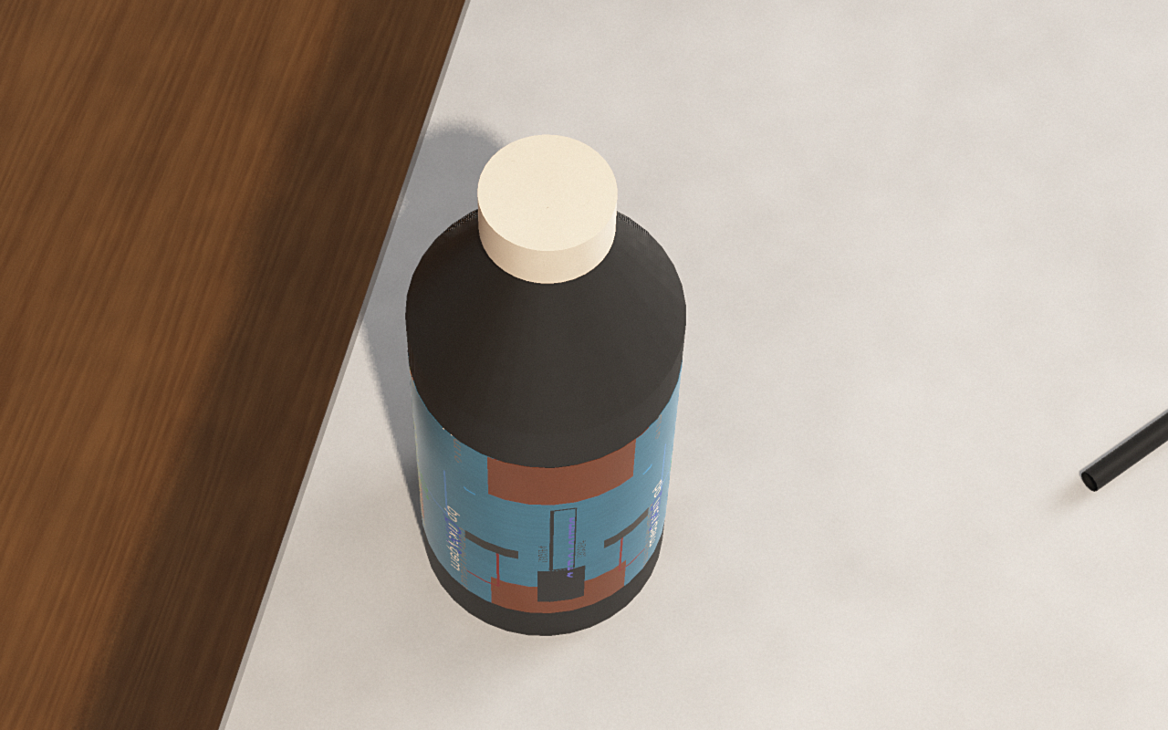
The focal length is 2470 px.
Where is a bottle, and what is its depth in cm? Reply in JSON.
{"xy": [545, 393], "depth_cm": 55.0}
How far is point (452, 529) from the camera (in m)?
0.618
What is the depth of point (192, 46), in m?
1.501
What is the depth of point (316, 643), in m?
0.650
